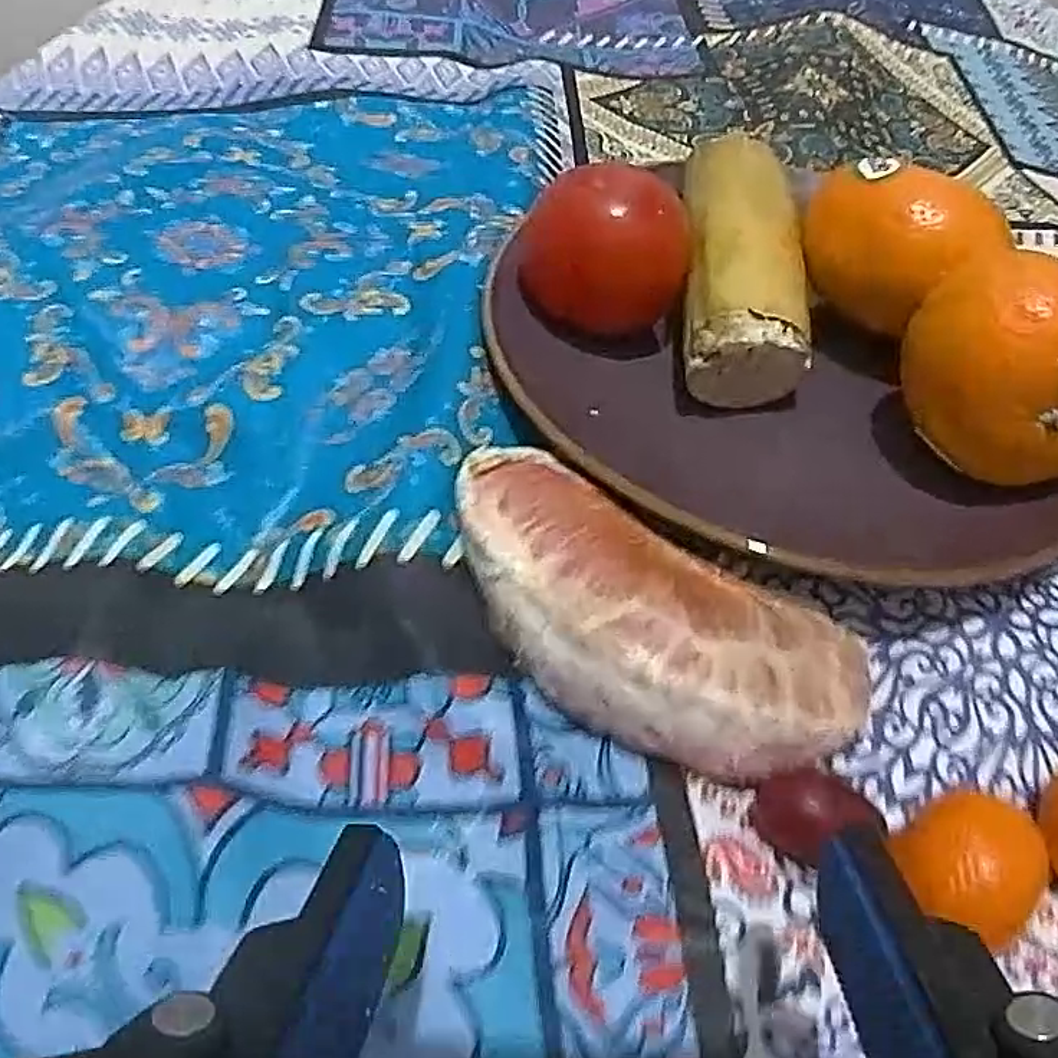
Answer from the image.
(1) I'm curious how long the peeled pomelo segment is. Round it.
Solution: around 9 cm
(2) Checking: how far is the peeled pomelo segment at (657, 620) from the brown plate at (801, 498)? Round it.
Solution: around 6 cm
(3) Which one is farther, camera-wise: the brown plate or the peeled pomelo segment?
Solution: the brown plate
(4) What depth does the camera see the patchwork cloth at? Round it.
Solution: around 22 cm
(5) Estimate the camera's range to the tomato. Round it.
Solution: around 22 cm
